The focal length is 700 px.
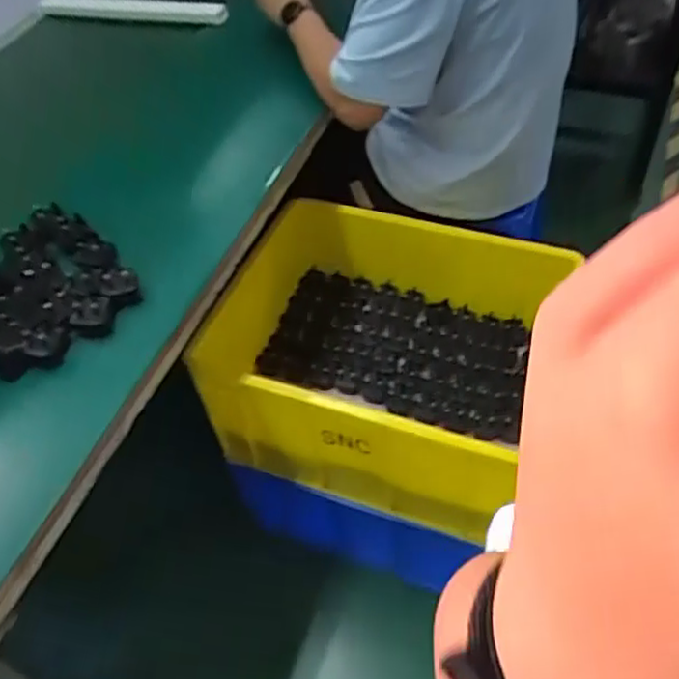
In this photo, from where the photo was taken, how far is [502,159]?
118.5cm

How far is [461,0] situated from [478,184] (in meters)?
0.45

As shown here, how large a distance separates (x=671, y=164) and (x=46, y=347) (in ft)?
5.95

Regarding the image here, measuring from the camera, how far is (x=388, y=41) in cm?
92.2

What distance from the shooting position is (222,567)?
1224mm

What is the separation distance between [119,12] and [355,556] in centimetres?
118.4

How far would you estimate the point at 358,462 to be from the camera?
3.607ft

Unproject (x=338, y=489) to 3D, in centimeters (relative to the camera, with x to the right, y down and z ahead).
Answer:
(-0.1, 25.4, 118.3)

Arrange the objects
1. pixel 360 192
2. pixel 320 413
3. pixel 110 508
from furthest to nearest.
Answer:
pixel 360 192
pixel 110 508
pixel 320 413

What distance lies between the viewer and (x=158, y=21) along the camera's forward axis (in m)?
1.38

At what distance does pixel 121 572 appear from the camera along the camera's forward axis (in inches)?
46.70

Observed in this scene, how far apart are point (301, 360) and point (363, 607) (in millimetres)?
459

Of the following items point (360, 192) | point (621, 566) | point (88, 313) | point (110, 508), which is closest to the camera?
point (621, 566)

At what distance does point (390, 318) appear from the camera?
1.29m

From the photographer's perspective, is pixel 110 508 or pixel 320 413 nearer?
pixel 320 413

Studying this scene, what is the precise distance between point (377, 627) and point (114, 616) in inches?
18.04

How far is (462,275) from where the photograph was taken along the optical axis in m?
1.22

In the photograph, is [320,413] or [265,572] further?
[265,572]

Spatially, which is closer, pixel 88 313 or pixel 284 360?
pixel 88 313

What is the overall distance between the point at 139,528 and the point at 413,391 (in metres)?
0.52

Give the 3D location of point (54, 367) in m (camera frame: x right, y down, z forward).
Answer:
(-0.345, 0.034, 0.848)

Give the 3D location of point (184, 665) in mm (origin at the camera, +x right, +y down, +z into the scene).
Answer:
(-272, 576, 1237)

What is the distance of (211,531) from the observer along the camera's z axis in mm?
1215
